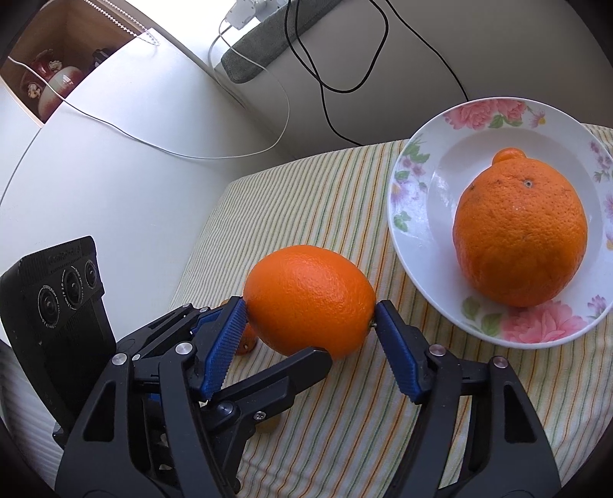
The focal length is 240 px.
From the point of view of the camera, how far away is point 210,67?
372 mm

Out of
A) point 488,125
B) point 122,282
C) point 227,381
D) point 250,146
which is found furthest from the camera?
point 250,146

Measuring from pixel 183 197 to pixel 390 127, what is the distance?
0.40 meters

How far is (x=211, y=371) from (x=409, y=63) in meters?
0.41

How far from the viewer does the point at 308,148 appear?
1.706 feet

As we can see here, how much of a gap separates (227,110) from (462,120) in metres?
0.46

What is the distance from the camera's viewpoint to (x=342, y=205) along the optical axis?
0.21 metres

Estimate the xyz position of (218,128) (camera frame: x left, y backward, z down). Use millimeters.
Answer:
(185, -421, -235)

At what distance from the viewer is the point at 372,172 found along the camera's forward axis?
0.21m

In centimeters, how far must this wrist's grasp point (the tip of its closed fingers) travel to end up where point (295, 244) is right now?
10.2

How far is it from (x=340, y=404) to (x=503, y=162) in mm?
163

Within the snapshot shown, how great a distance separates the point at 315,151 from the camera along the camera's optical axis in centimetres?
52.1

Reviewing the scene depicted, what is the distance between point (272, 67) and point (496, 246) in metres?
0.44

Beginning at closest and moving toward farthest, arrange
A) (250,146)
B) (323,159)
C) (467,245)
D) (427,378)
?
(427,378), (467,245), (323,159), (250,146)

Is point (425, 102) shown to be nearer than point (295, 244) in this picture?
No

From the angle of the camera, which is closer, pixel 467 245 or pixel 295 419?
pixel 467 245

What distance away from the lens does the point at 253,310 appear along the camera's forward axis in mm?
113

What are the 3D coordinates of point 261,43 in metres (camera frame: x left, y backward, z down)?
(0.081, -0.294, -0.346)

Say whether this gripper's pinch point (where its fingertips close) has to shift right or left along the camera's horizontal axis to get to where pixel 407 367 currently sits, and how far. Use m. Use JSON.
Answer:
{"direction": "right", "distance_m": 0.033}

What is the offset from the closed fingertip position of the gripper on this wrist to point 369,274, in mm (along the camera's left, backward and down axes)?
(-42, -32, -14)

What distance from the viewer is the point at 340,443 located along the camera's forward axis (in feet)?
0.34

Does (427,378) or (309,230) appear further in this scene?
(309,230)

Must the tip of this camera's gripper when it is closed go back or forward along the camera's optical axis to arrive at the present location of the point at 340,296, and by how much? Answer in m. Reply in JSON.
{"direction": "back", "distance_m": 0.026}

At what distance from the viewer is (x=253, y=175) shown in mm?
365

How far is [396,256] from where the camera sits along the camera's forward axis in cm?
15.5

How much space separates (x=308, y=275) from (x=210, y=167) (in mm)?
397

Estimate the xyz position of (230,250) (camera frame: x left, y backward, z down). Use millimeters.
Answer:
(103, -299, 10)
